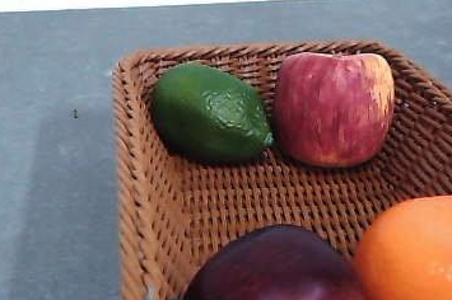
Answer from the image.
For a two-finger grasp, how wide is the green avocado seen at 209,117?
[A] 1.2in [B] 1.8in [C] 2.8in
[C] 2.8in
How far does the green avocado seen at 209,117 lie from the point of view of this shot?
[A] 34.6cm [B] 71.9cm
[A] 34.6cm
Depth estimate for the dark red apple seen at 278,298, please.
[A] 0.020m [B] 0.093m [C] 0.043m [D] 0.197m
[D] 0.197m
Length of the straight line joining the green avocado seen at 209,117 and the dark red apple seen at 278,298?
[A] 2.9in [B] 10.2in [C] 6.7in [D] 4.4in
[C] 6.7in
